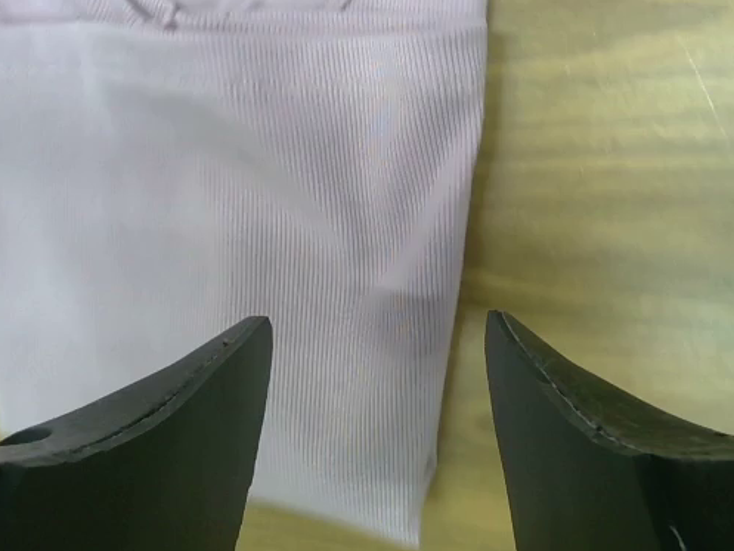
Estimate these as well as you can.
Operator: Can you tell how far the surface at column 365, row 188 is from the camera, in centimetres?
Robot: 19.7 cm
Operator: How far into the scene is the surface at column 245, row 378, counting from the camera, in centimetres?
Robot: 12.5 cm
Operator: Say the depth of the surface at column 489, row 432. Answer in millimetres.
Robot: 206 mm
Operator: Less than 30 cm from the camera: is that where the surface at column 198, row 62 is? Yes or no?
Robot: yes
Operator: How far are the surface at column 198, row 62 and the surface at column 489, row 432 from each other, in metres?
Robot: 0.166 m
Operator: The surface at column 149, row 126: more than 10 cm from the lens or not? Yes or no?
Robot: yes
